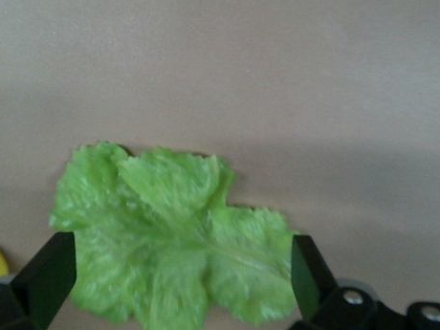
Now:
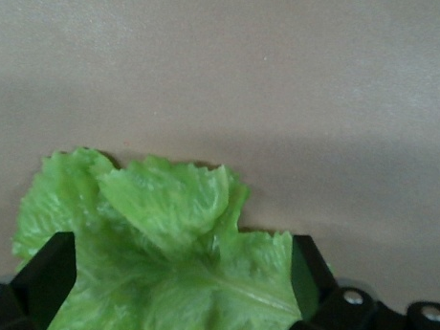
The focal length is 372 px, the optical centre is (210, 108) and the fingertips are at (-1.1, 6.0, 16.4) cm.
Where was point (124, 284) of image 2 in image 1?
[138, 248]
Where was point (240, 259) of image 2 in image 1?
[228, 228]
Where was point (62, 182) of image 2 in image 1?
[89, 168]
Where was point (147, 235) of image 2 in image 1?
[156, 209]
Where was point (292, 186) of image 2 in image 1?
[270, 171]
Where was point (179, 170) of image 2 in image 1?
[180, 158]
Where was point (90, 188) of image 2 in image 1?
[110, 173]
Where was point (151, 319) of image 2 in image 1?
[159, 275]
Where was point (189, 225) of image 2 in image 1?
[188, 201]
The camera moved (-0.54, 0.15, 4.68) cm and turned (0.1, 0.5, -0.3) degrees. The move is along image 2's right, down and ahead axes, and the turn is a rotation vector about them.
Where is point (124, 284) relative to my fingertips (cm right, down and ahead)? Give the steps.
Same point in image 1: (138, 248)
Lens distortion: small
With the camera's turn undone = (138, 248) rotated by (-0.1, -0.5, 0.3) degrees = (134, 249)
Shift in y = 249 - 284 = -35 px
Pixels from centre = 249 - 108 = 141 px
Depth = (focal length * move down - pixels from centre * move ahead) / shift = (372 * 0.15 - 141 * 4.68) / (-35) = (55.8 - 659.88) / (-35) = -604.08 / (-35) = 17.3 cm
Right of the camera = (x - centre x) * depth / focal length = (124 - 210) * 17.3 / 372 = -4.0 cm
Down from the camera = (y - centre y) * depth / focal length = (284 - 108) * 17.3 / 372 = 8.2 cm
Offset = (right, down, depth) - fingertips = (-4.0, 8.2, 17.3) - (-1.1, 6.0, 16.4) = (-2.9, 2.2, 0.9) cm
Between the fingers? no
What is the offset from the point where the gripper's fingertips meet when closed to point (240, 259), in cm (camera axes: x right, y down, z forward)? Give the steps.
Same point in image 1: (228, 228)
Lens distortion: small
With the camera's turn undone = (228, 228) rotated by (-0.1, -0.5, 0.3) degrees = (224, 229)
Shift in y = 229 - 259 = -30 px
Pixels from centre = 229 - 108 = 121 px
Depth = (focal length * move down - pixels from centre * move ahead) / shift = (372 * 0.15 - 121 * 4.68) / (-30) = (55.8 - 566.28) / (-30) = -510.48 / (-30) = 17.0 cm
Right of the camera = (x - centre x) * depth / focal length = (240 - 210) * 17.0 / 372 = 1.4 cm
Down from the camera = (y - centre y) * depth / focal length = (259 - 108) * 17.0 / 372 = 6.9 cm
Offset = (right, down, depth) - fingertips = (1.4, 6.9, 17.0) - (-1.1, 6.0, 16.4) = (2.5, 0.9, 0.6) cm
Between the fingers? maybe
